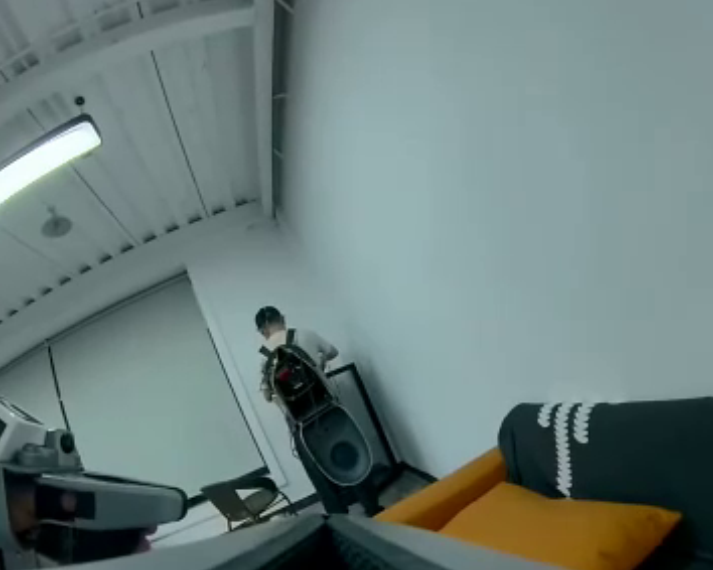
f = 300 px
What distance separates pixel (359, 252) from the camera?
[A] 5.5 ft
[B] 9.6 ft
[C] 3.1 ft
[A] 5.5 ft
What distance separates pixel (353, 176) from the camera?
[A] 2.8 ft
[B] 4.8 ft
[B] 4.8 ft
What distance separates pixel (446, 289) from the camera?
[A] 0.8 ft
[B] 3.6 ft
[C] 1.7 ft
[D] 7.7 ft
[B] 3.6 ft
